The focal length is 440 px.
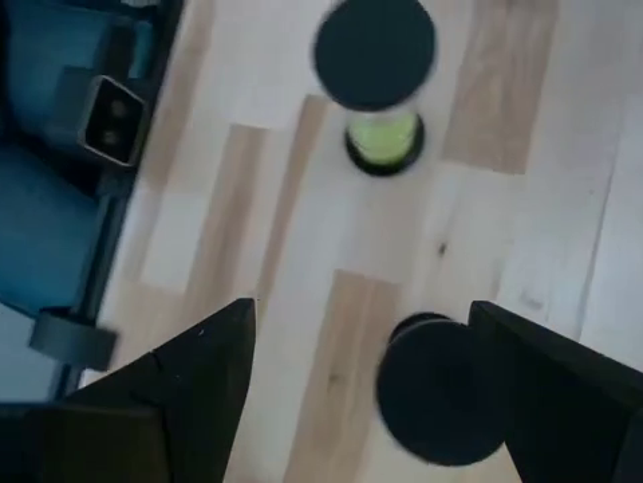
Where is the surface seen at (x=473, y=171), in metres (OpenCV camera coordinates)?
(0.085, -0.040, 0.244)

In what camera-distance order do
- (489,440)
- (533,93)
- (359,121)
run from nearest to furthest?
(489,440) < (359,121) < (533,93)

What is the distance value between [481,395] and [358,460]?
12.6 cm

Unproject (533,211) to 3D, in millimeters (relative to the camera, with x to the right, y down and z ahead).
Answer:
(115, -16, 236)

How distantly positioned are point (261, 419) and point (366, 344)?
0.075m

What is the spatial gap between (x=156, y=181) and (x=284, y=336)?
0.426ft

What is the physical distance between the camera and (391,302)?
24.5cm

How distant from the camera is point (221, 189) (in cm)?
27.2

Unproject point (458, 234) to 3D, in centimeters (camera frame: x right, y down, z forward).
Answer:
(7.6, -0.4, 24.2)

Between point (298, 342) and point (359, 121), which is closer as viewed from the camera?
point (359, 121)

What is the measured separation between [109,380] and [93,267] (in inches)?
9.71

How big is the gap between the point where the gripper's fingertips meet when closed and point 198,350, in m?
0.046

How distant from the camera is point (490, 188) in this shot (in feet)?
0.792

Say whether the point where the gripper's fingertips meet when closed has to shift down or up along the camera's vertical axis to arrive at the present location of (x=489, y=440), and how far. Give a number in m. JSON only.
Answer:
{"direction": "down", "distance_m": 0.044}

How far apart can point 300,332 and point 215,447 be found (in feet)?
0.573

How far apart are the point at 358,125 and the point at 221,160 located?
4.07 inches

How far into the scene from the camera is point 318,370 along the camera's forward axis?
248mm

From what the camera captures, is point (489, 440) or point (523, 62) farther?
point (523, 62)

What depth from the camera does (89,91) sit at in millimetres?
236

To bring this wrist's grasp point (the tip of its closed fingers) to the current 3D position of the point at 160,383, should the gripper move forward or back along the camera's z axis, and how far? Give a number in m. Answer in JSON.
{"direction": "back", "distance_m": 0.045}

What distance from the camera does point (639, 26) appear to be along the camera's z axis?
23.6 centimetres

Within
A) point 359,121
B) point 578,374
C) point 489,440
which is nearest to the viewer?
point 578,374

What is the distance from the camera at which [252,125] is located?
10.76 inches

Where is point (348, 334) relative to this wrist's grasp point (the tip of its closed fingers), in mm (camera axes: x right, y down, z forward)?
(5, 34, 138)

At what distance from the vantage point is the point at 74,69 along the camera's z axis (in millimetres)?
241

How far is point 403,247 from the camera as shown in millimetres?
247
